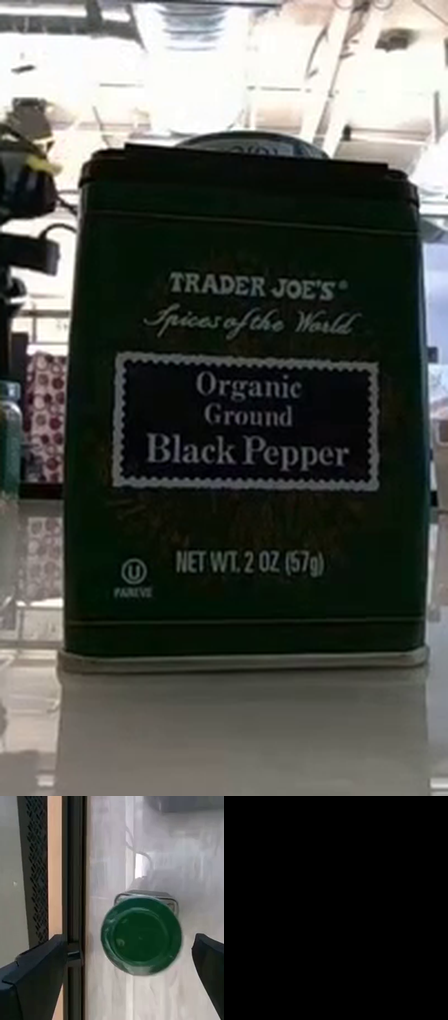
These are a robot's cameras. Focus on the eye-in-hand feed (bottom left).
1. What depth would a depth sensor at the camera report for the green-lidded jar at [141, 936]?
0.116 m
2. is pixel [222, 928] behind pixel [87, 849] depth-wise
No
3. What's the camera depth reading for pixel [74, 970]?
0.236 m
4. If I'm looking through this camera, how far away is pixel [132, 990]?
0.237 m
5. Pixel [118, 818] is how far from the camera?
0.232 m
